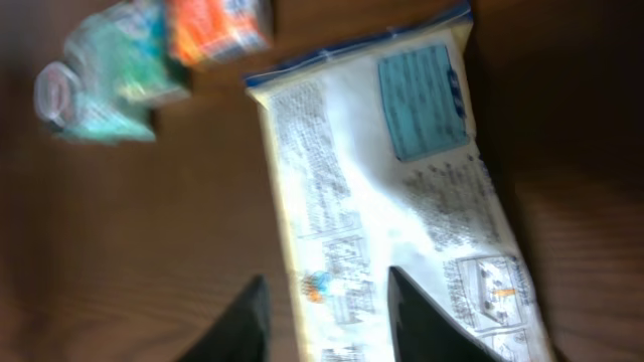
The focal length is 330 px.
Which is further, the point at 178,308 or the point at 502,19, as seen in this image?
the point at 178,308

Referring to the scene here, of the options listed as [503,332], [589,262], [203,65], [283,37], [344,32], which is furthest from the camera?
[203,65]

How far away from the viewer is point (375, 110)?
0.158 m

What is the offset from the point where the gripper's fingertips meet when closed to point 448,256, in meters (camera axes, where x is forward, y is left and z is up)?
(0.048, -0.057, 0.001)

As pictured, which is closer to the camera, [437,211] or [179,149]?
[437,211]

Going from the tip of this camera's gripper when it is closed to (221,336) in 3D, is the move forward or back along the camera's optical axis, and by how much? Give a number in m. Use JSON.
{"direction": "back", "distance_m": 0.033}

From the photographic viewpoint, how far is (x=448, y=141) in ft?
0.459

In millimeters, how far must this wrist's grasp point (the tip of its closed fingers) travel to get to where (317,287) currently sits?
78

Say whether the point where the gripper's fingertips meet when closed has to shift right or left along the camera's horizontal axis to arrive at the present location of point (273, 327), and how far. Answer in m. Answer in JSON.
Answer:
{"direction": "left", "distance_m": 0.033}

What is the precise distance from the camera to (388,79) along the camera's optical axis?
159 millimetres

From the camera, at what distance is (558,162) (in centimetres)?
16.2

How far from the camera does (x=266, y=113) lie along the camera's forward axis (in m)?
0.191

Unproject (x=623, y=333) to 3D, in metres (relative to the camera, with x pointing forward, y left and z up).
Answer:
(0.150, -0.140, -0.071)

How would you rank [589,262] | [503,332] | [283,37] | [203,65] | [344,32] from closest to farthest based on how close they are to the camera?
[503,332] < [589,262] < [344,32] < [283,37] < [203,65]

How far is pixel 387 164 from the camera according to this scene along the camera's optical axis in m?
0.154

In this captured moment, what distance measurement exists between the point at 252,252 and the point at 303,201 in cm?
8.9

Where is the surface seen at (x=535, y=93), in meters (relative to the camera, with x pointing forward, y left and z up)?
(0.166, -0.111, 0.045)

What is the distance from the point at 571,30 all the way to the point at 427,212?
0.118 m

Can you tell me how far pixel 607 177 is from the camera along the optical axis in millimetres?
153

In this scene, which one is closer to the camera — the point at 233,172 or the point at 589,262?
the point at 589,262

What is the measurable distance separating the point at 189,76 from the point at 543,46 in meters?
0.251

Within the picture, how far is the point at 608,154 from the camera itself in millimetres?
153

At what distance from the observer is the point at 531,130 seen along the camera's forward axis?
0.548 feet

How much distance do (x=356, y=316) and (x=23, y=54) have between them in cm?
51.3

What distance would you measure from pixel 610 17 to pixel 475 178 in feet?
0.354

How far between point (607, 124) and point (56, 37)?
20.07 inches

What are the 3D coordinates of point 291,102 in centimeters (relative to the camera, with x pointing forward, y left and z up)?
(18.4, 1.6, 4.4)
